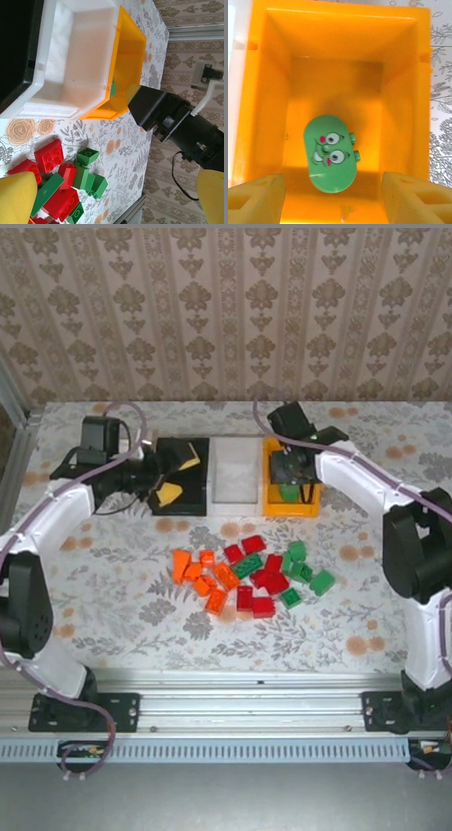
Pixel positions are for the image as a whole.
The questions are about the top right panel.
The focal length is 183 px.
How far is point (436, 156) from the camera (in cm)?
18.7
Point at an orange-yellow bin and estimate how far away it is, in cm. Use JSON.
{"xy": [265, 93], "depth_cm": 12.9}
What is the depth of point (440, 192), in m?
0.07
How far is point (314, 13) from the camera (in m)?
0.12
